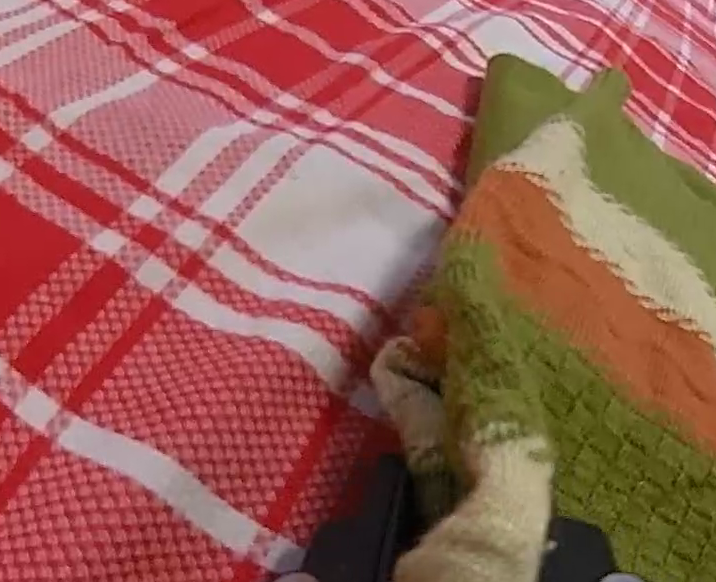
the spot at (x=70, y=524) camera range: 9.1cm
the small knitted sweater at (x=685, y=357) depth (from camera): 14.6cm
